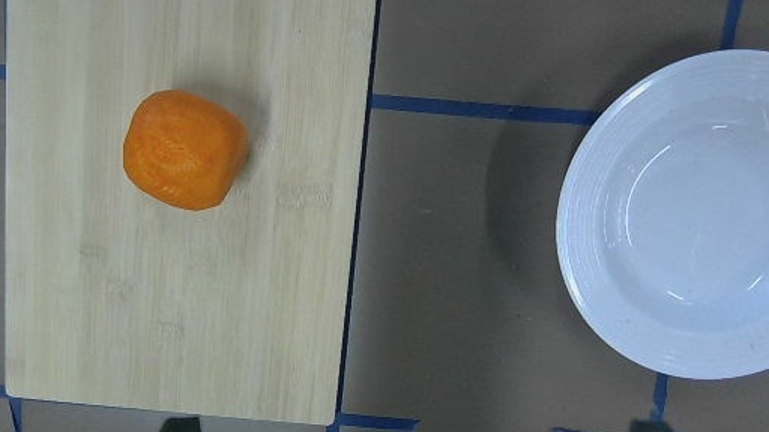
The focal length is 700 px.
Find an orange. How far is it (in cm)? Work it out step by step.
Position in the image: (182, 150)
Endpoints: (129, 123), (236, 176)
Apparent size = √((236 - 129)² + (176 - 123)²) = 119 px
Physical size ≈ 7.2 cm
Distance = focal length · physical size / apparent size = 700 · 7.2 / 119 = 42.4 cm
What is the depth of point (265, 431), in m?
0.53
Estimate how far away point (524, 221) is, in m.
0.50
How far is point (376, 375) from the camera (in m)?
0.52
